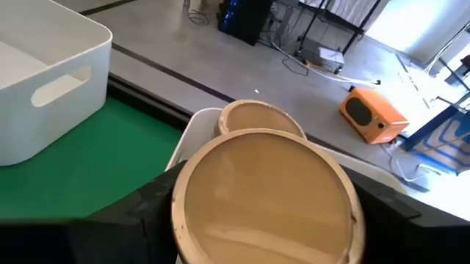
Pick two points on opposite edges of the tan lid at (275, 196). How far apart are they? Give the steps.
Actual size ≈ 5.9 cm
Edges: (172, 196), (356, 196)
Apparent size = 356 - 172 = 184 px
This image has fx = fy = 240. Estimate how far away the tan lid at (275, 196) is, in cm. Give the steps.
Distance = focal length × actual size / apparent size = 240 × 5.9 / 184 = 7.7 cm
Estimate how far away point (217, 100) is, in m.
1.77
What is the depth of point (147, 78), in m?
1.70
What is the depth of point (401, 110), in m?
2.61
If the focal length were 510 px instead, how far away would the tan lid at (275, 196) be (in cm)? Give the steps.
Distance = focal length × actual size / apparent size = 510 × 5.9 / 184 = 16.4 cm
